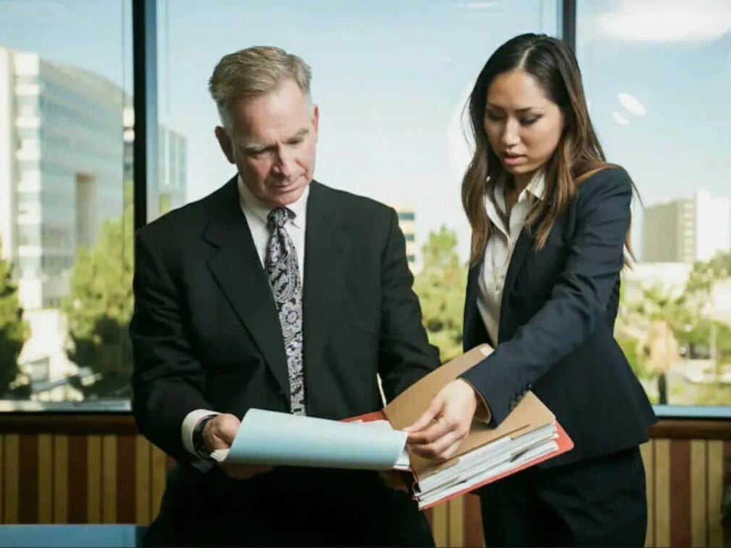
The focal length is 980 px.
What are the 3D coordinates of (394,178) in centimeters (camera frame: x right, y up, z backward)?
(9, 31, -316)

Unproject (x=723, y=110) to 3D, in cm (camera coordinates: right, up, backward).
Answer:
(112, 51, -306)

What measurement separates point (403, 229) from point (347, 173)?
0.27 m

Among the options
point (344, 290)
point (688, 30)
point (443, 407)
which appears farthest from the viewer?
point (688, 30)

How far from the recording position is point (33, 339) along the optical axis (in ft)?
11.0

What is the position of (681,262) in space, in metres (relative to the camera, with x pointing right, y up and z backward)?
(1.01, 0.04, -3.12)

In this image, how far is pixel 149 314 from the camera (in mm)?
1656

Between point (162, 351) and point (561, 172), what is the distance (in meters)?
0.74

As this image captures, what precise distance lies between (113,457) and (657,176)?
1994 mm

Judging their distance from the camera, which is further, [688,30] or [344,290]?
[688,30]

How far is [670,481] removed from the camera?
3.10 meters

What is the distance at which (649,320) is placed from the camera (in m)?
3.12

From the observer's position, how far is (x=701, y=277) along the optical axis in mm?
3116

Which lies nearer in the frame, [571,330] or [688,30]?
[571,330]

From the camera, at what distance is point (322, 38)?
310cm

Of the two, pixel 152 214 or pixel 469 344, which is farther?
pixel 152 214

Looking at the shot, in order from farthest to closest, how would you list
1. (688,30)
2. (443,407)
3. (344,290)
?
(688,30), (344,290), (443,407)

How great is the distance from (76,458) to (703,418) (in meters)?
2.04

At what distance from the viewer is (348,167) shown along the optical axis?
123 inches

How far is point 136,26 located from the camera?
10.3 feet

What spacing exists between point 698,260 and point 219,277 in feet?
6.46

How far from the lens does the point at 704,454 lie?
3063 mm

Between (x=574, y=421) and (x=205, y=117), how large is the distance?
1911 millimetres
